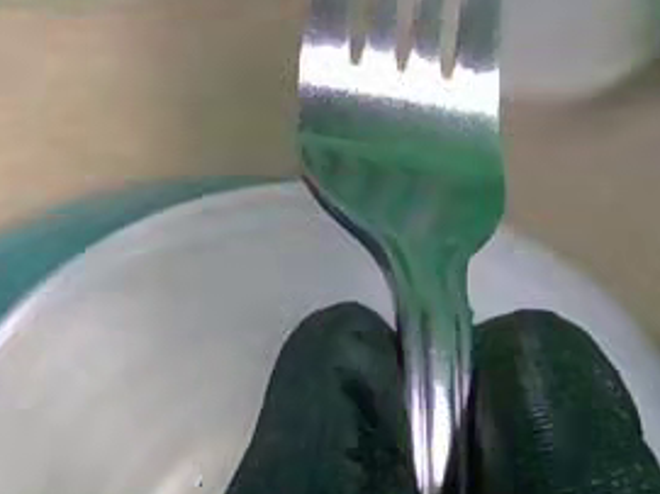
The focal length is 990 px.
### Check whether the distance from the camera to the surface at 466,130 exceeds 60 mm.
Yes.

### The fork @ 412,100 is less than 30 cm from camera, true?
Yes.

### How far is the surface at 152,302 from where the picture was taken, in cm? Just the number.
21.5

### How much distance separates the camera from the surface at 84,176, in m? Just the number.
0.341

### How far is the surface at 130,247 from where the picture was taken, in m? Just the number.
0.208

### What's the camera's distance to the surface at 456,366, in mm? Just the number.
89

